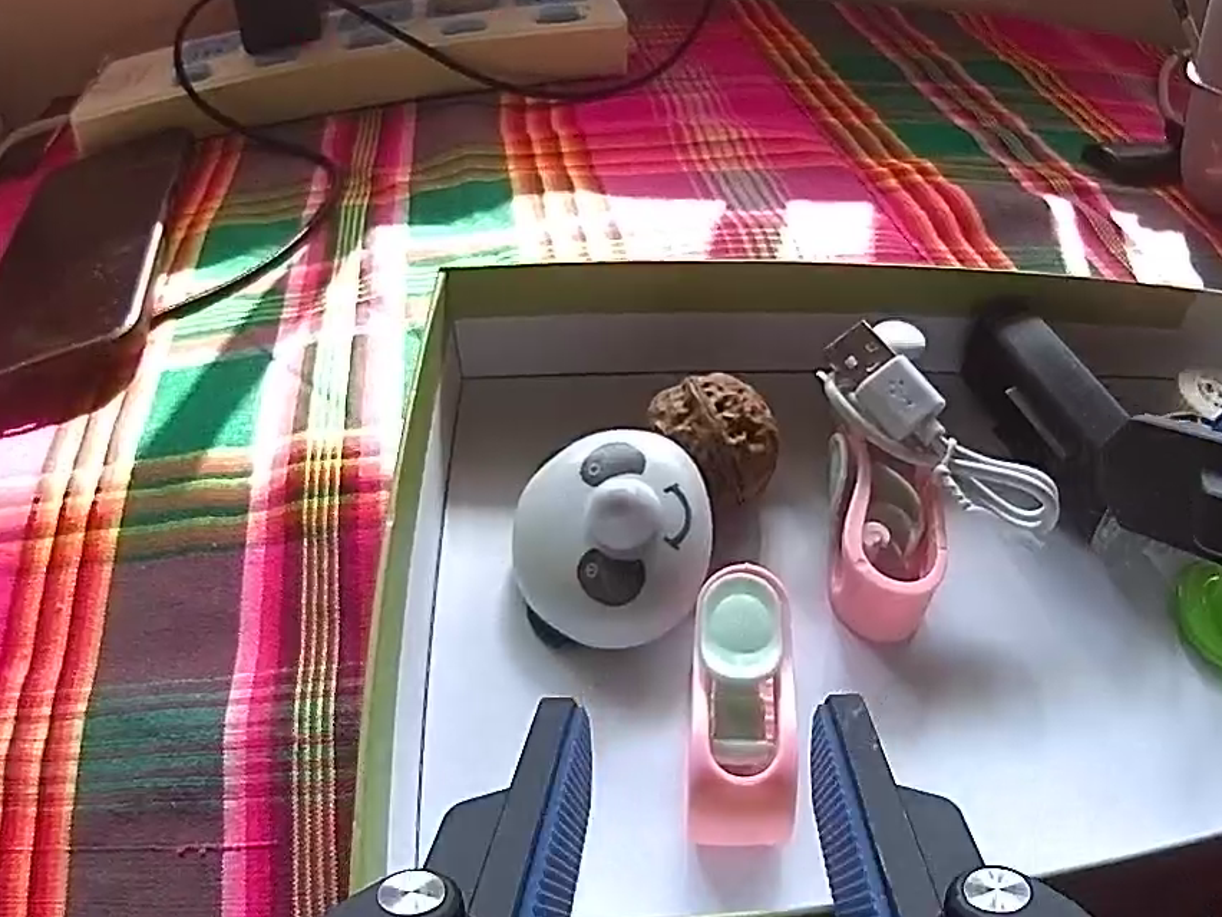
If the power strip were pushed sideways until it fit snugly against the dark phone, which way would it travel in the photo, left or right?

left

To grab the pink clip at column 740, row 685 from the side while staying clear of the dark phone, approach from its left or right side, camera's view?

right

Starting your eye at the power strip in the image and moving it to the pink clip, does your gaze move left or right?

right

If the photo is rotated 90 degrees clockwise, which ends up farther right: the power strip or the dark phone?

the power strip

